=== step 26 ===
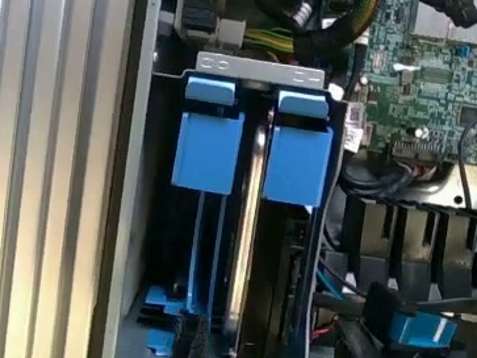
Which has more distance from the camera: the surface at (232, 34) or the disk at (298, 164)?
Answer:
surface at (232, 34)
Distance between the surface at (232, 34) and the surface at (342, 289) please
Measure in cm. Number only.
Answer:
12.6
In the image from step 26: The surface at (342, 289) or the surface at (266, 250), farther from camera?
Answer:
surface at (342, 289)
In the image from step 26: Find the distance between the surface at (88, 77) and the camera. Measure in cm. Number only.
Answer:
33.0
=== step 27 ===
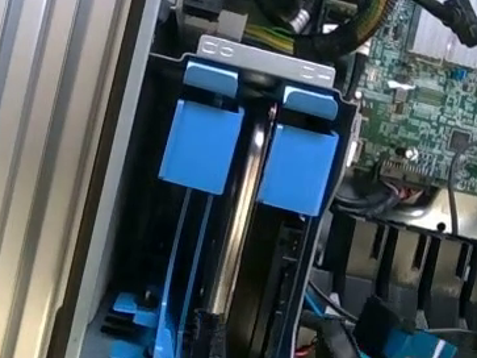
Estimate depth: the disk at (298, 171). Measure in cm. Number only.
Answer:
16.6
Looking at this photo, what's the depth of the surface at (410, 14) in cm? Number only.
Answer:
30.0
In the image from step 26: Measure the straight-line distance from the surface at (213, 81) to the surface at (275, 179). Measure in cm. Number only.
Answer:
4.0
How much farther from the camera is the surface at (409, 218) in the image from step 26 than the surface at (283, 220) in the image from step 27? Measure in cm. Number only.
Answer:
7.7
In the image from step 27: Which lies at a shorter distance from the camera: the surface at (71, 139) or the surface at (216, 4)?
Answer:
surface at (216, 4)
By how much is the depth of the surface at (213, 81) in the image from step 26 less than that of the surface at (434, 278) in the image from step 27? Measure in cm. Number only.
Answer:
6.7
